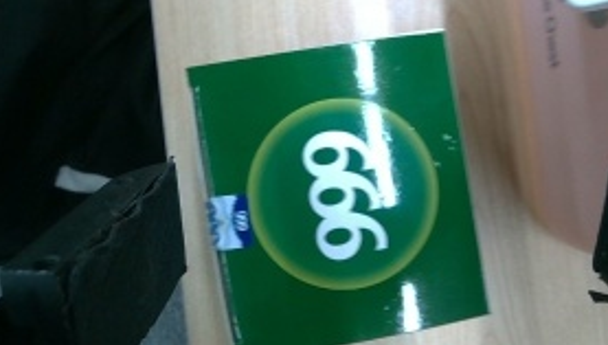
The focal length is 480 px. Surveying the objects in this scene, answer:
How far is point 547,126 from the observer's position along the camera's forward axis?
0.622 ft

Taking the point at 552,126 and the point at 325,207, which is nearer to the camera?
the point at 325,207

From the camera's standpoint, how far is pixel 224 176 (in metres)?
0.14

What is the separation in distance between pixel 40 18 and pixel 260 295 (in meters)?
0.17

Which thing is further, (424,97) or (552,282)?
(552,282)

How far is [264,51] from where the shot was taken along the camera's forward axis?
216mm

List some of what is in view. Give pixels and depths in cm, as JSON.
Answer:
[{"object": "box", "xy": [339, 194], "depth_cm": 13.6}]

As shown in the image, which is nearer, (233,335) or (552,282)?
(233,335)

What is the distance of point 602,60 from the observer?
14.4 cm

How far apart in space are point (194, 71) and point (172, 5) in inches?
3.78

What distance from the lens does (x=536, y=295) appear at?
218mm

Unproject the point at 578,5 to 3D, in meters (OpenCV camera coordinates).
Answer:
(0.066, -0.040, 0.107)

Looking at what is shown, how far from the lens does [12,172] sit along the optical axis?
31.5 centimetres

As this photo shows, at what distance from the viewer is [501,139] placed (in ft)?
0.71

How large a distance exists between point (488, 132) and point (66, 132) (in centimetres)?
24.9

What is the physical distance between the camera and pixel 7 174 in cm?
31.4

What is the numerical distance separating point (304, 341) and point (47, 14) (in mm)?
186

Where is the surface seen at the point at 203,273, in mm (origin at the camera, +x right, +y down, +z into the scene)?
(-44, 45, 220)
